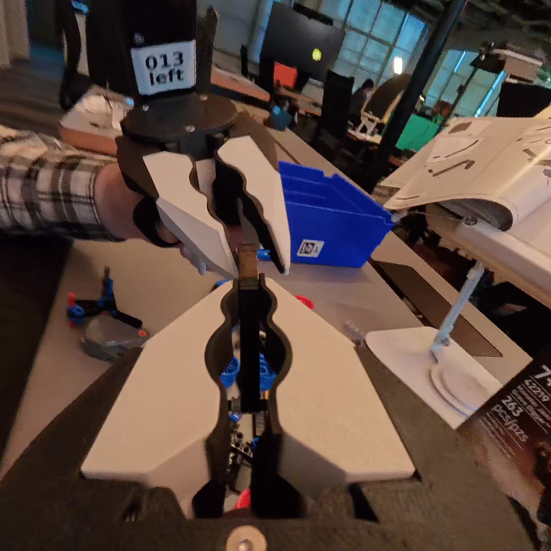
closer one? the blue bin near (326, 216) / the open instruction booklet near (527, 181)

open instruction booklet

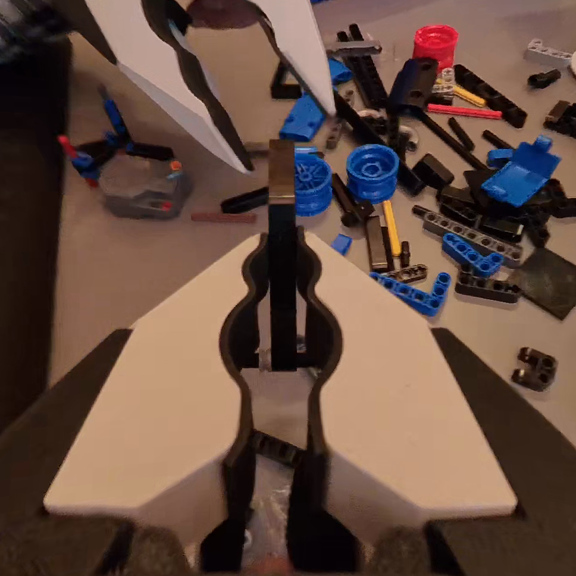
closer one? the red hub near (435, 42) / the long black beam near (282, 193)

long black beam

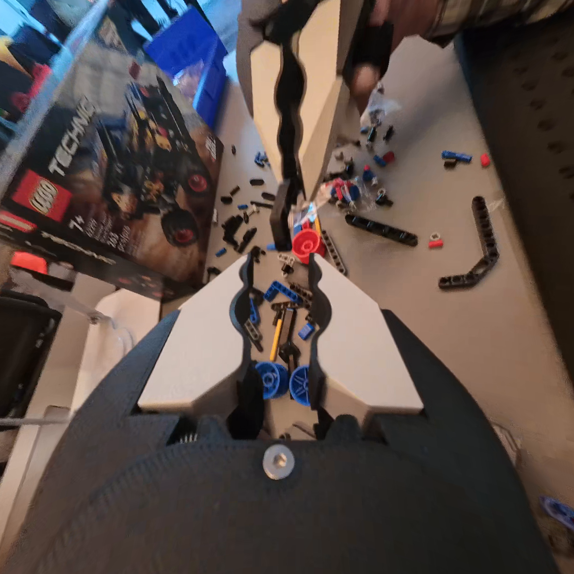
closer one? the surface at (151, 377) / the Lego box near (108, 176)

surface at (151, 377)

